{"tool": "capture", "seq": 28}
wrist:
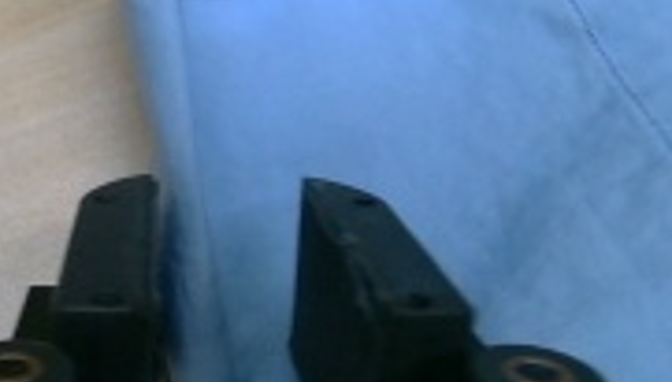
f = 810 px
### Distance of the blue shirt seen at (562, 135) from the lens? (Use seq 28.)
13.2 centimetres

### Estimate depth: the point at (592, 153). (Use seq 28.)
13.0 centimetres

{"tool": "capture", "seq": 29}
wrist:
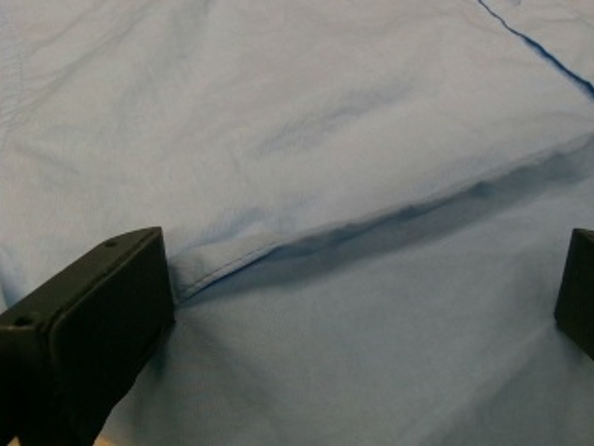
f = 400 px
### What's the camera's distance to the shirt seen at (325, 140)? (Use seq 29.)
11.5 centimetres

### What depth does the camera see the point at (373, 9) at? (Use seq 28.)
14.0 centimetres

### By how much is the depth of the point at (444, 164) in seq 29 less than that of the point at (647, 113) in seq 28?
2.8 centimetres

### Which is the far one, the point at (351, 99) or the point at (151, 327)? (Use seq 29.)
The point at (351, 99)

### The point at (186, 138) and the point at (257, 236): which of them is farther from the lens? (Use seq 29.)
The point at (186, 138)

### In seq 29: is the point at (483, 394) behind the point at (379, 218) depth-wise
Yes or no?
No

